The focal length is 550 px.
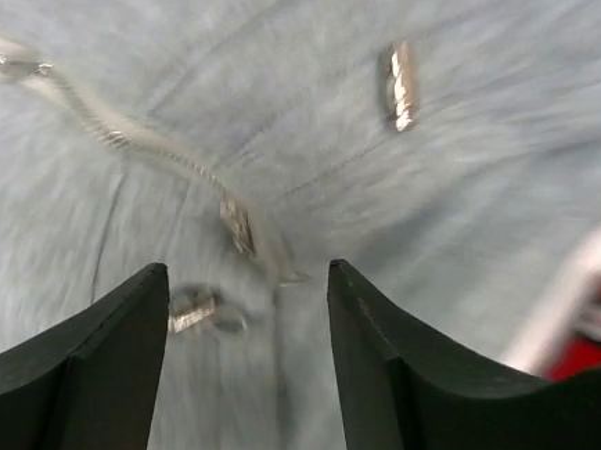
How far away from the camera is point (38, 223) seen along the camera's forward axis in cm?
18.5

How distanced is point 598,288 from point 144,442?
0.529ft

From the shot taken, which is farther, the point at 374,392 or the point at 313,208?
the point at 313,208

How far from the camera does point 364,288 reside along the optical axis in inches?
4.73

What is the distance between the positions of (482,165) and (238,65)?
8.3cm

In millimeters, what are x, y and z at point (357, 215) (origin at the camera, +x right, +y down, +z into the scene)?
(19, -3, 181)

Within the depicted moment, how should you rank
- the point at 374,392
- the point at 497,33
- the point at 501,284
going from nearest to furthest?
the point at 374,392 → the point at 497,33 → the point at 501,284

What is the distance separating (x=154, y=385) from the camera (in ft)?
0.413

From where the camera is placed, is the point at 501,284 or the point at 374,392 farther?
the point at 501,284

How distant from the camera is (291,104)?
16.9 cm

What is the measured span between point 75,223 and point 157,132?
0.144 feet

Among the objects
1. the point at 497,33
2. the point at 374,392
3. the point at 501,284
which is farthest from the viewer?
the point at 501,284

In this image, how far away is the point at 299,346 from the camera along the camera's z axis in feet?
0.637

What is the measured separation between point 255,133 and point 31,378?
11.4 cm

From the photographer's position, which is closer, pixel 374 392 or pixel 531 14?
pixel 374 392

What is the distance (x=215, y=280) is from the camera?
0.609ft

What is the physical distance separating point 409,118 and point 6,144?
13.6 centimetres

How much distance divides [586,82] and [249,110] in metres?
0.109

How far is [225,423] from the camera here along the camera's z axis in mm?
203

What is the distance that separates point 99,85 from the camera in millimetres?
174

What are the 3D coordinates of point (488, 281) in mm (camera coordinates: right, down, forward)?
(63, 19, 190)

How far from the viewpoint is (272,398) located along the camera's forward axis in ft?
0.656

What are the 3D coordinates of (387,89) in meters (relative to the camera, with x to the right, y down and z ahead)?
(0.026, -0.042, 0.168)
